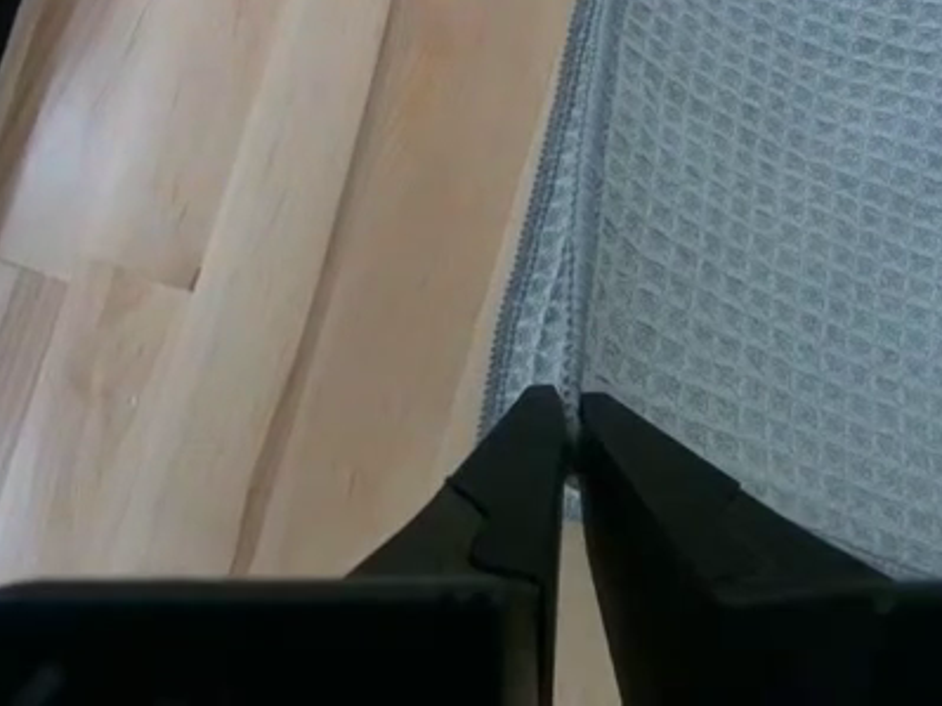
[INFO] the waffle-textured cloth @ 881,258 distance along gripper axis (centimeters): 8
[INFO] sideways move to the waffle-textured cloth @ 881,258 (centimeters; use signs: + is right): 8
